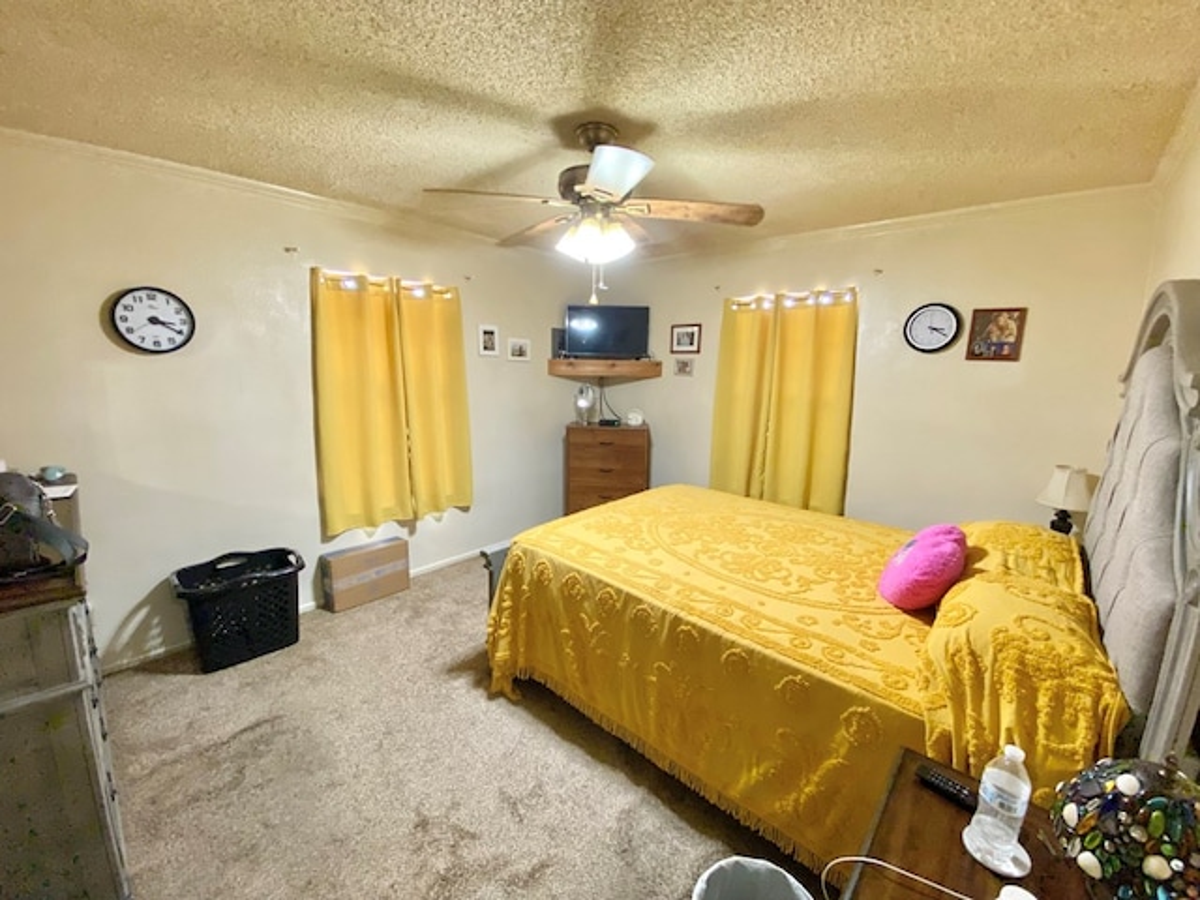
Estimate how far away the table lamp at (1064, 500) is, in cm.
235.0
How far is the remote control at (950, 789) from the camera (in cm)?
102.1
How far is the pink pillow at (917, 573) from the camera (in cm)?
168.8
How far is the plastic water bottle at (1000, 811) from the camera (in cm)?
89.8
